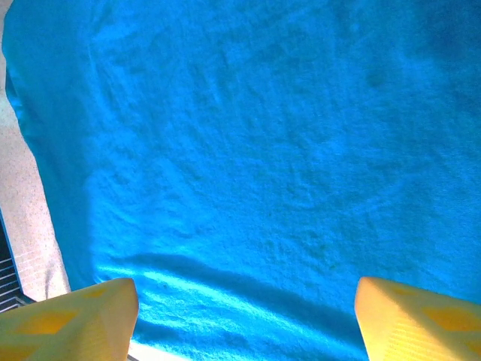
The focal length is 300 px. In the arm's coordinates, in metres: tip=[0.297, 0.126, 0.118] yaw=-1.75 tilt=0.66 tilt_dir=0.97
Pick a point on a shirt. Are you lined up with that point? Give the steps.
Shirt: pixel (248, 135)
Spot straight below the gripper: (347, 210)
Offset right in the image: about -0.071 m
Offset up in the image: about 0.043 m
Image right, in the arm's axes = (cos(yaw), sin(yaw)) = (cos(-1.75), sin(-1.75)) = (-0.178, -0.984)
Image up, in the arm's axes = (-sin(yaw), cos(yaw)) = (0.984, -0.178)
Move = offset right * image right + offset up * image up = -0.071 * (-0.178, -0.984) + 0.043 * (0.984, -0.178) = (0.055, 0.062) m
Goal = tip + move = (0.297, 0.126) + (0.055, 0.062) = (0.352, 0.188) m
Length of the move = sqrt(0.055^2 + 0.062^2) = 0.083 m
Lined up (within 0.02 m)? 0.083 >= 0.02, so no
